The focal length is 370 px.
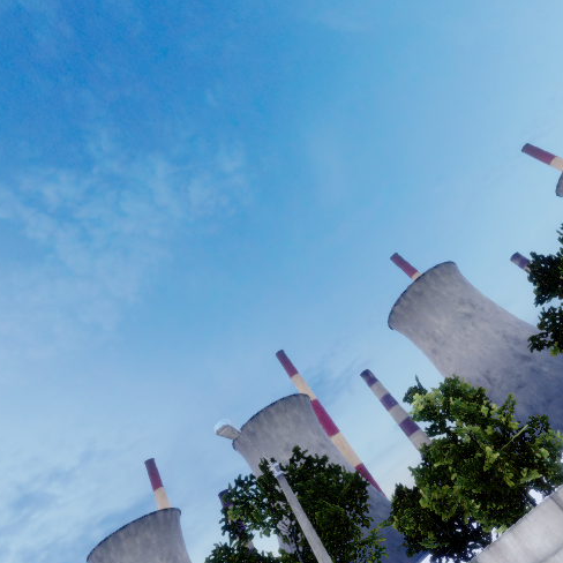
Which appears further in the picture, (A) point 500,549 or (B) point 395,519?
(B) point 395,519

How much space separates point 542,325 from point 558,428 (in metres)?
65.0

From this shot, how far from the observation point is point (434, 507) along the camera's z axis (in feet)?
44.4

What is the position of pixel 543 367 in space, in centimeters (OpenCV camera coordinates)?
(5210, 1719, 7066)

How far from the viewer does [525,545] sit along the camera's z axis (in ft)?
32.1

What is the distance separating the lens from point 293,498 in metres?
11.6

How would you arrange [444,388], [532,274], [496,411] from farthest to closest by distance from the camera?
[532,274]
[444,388]
[496,411]

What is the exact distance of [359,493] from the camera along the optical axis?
14333 millimetres

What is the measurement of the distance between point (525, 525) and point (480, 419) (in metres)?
3.97

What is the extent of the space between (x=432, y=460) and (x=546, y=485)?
486cm

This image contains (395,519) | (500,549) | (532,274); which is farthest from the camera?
(532,274)

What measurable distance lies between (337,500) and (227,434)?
6962mm

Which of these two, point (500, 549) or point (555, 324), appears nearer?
point (500, 549)

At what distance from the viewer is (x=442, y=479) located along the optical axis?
1690cm

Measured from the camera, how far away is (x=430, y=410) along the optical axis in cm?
1498

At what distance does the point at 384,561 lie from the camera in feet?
222

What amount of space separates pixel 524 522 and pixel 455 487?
528 centimetres

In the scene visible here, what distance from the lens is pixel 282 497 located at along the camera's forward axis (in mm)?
15108

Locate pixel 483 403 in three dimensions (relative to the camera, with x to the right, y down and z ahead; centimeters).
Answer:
(765, 461, 1351)

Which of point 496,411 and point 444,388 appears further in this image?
point 444,388

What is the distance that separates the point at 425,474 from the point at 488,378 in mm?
72038

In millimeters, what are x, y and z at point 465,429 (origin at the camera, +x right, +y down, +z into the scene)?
(6561, 5294, 12765)

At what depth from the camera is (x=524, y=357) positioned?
73.8m
